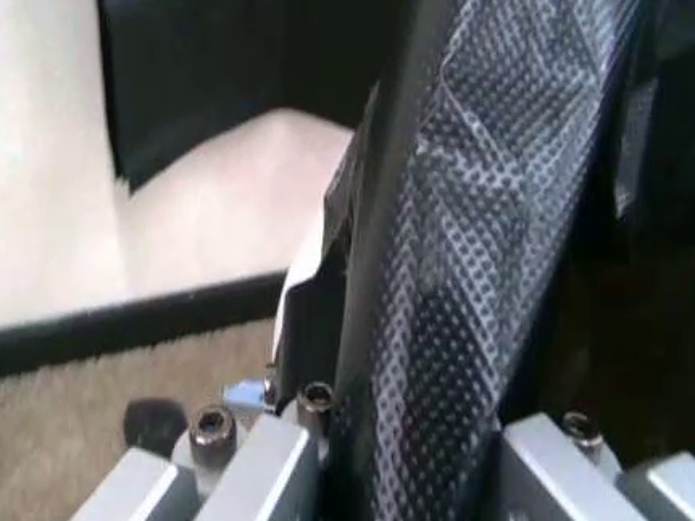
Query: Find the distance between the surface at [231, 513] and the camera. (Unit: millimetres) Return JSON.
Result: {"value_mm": 68}
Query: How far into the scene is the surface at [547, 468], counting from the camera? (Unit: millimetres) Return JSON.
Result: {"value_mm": 74}
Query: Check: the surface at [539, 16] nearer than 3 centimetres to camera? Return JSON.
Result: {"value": false}
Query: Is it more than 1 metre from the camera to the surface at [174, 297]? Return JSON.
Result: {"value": false}
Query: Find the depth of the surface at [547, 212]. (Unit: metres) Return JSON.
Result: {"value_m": 0.08}
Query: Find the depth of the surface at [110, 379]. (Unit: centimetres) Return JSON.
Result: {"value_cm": 53}
